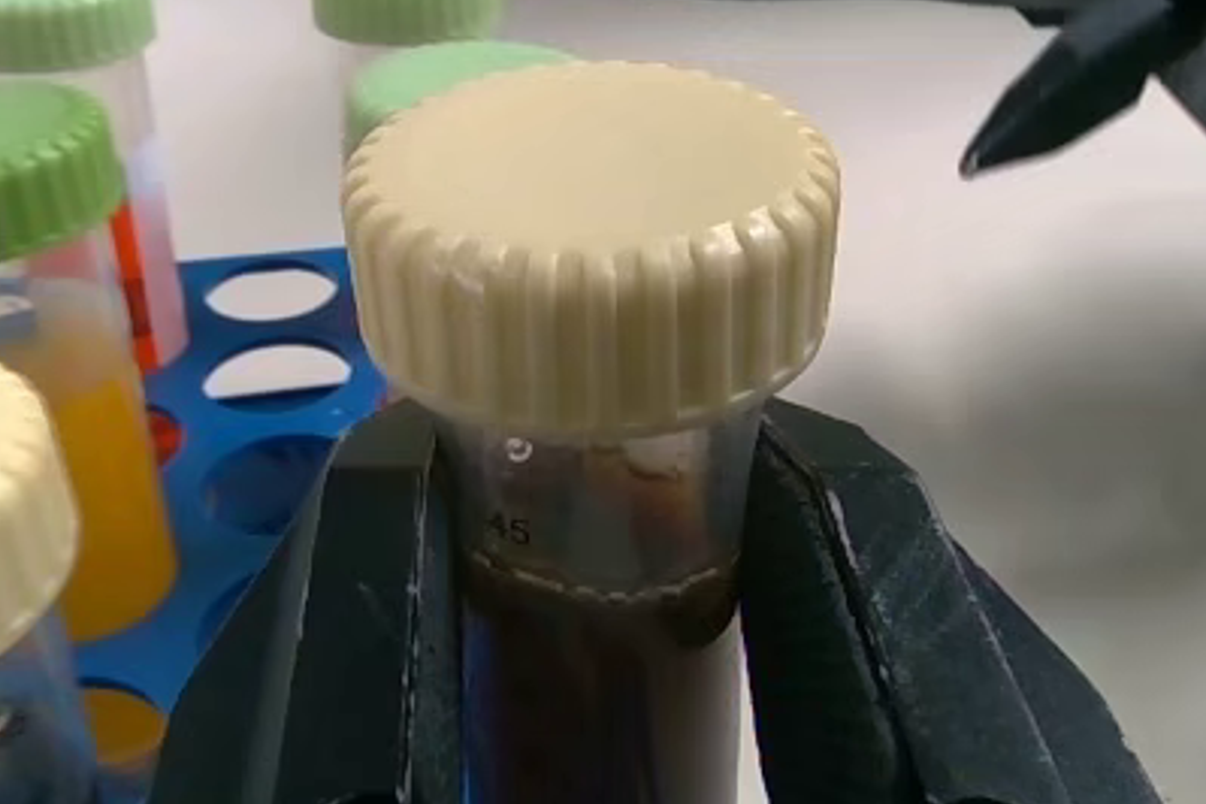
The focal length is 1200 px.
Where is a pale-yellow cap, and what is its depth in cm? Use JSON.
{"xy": [593, 243], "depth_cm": 6.8}
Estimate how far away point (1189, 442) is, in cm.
27.9
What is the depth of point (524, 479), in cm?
7.9
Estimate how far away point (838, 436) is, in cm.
8.3
